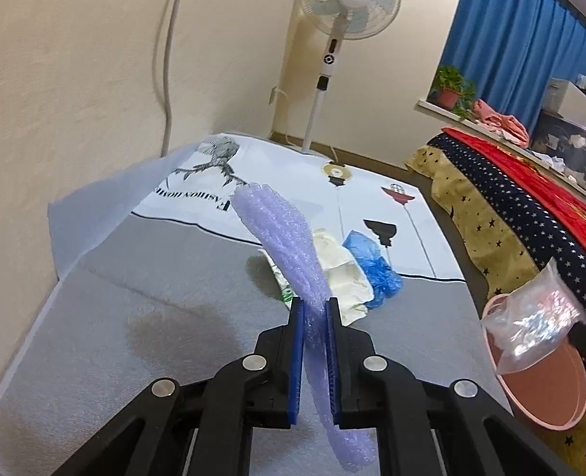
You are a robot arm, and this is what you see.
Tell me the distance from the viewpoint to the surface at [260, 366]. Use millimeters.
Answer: Approx. 75 mm
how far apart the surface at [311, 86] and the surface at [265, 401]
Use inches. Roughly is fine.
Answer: Approx. 63 in
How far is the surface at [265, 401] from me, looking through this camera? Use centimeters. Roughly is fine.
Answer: Approx. 7 cm
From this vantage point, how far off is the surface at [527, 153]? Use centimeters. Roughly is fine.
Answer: Approx. 141 cm
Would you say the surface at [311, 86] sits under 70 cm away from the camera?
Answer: No
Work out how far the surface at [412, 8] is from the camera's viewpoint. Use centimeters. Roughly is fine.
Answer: Approx. 109 cm
